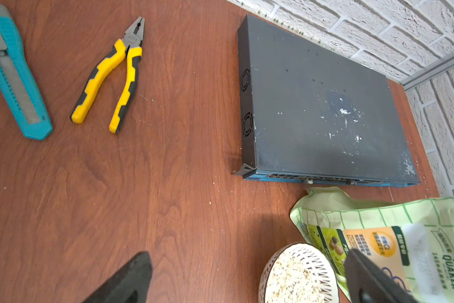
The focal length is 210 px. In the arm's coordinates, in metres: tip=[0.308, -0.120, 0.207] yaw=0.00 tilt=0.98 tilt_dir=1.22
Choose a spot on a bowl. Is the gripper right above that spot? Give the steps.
Bowl: pixel (267, 271)
Going straight down, the gripper lands at: (177, 246)
Gap right in the image ~ 0.096 m
Gap up in the image ~ -0.024 m
Image right, in the arm's axes = (cos(yaw), sin(yaw)) = (cos(0.00), sin(0.00)) = (1.000, 0.000)
Image up, in the arm's axes = (-sin(yaw), cos(yaw)) = (0.000, 1.000)
Move = gap right * image right + gap up * image up = 0.096 * (1.000, 0.000) + (-0.024) * (0.000, 1.000) = (0.096, -0.024) m
Goal = tip + move = (0.308, -0.120) + (0.096, -0.024) = (0.404, -0.144) m
Length of the move = sqrt(0.096**2 + (-0.024)**2) = 0.099 m
Lined up (within 0.02 m)? 0.099 >= 0.02, so no
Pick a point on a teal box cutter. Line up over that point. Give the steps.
Teal box cutter: pixel (11, 71)
Going straight down, the gripper lands at: (177, 246)
Gap right in the image ~ -0.202 m
Gap up in the image ~ 0.166 m
Image right, in the arm's axes = (cos(yaw), sin(yaw)) = (cos(0.00), sin(0.00)) = (1.000, 0.000)
Image up, in the arm's axes = (-sin(yaw), cos(yaw)) = (0.000, 1.000)
Move = gap right * image right + gap up * image up = -0.202 * (1.000, 0.000) + 0.166 * (0.000, 1.000) = (-0.202, 0.166) m
Goal = tip + move = (0.308, -0.120) + (-0.202, 0.166) = (0.106, 0.046) m
Length of the move = sqrt((-0.202)**2 + 0.166**2) = 0.261 m
Lined up already (within 0.02 m)? 0.261 >= 0.02, so no
